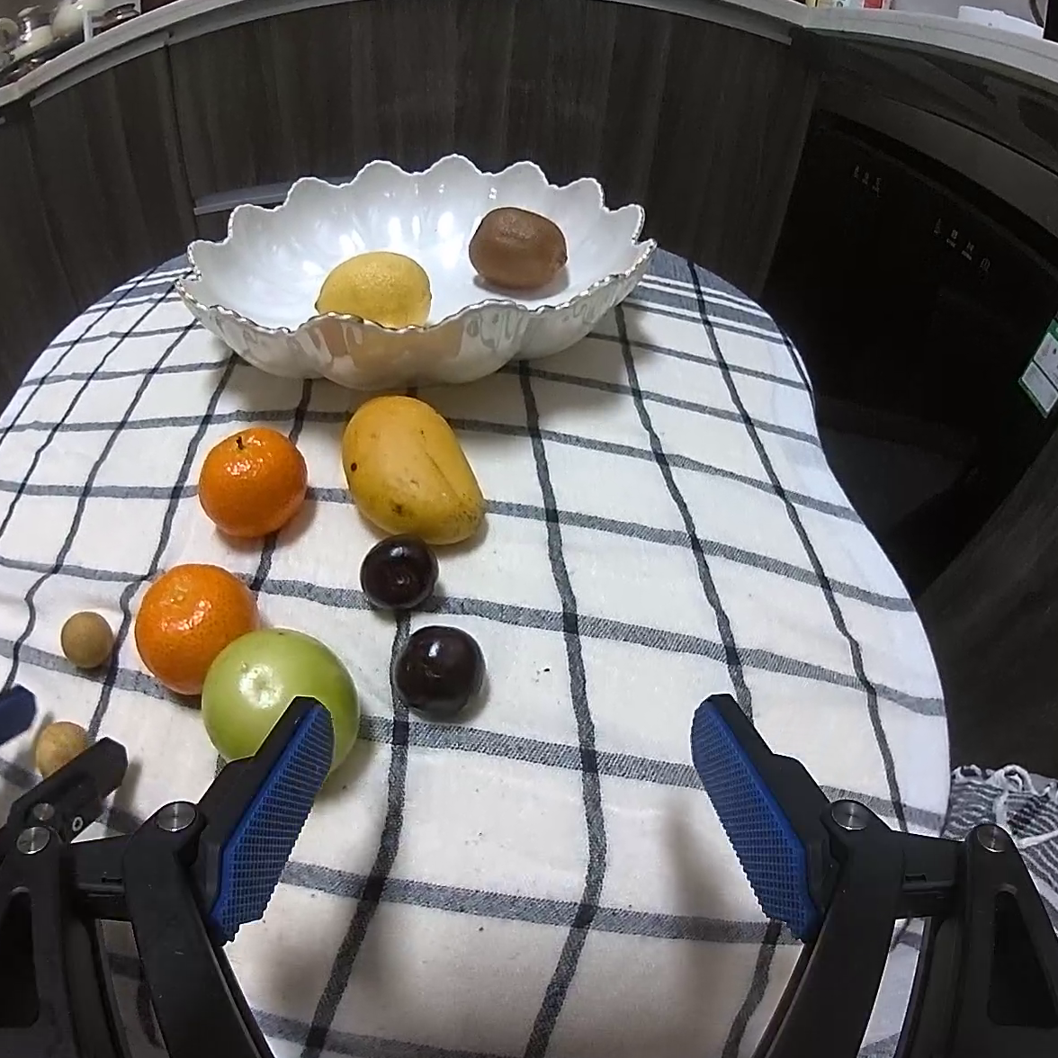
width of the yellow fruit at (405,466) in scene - 4.6 cm.
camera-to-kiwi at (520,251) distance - 30.3 cm.
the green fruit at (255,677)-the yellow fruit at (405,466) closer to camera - The green fruit.
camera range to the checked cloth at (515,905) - 13.7 cm.
